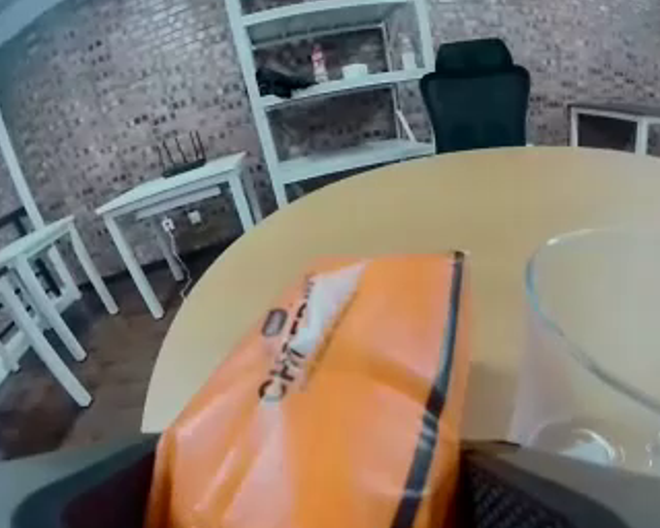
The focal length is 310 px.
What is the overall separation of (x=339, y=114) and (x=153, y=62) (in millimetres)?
1404

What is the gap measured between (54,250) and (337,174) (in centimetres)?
256.6

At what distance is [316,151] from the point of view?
7.391ft

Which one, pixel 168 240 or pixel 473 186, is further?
pixel 168 240

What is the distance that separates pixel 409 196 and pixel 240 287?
31.1cm

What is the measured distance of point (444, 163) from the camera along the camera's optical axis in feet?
2.201

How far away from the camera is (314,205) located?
54.9cm

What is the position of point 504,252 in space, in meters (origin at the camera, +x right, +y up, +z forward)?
(0.172, 0.013, 0.288)

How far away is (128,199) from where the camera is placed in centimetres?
155.3

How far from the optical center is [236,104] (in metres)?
2.053

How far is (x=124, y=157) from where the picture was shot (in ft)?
6.930

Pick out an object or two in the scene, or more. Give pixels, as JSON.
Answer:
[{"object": "packet", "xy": [318, 450]}]

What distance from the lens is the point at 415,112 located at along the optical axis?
85.60 inches

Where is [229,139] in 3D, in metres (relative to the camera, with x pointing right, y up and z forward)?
(-0.724, 0.925, 2.152)

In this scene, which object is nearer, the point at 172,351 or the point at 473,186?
the point at 172,351

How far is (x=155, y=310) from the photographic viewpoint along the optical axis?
1752mm

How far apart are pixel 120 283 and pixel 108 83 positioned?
165.9 centimetres

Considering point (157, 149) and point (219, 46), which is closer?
point (219, 46)
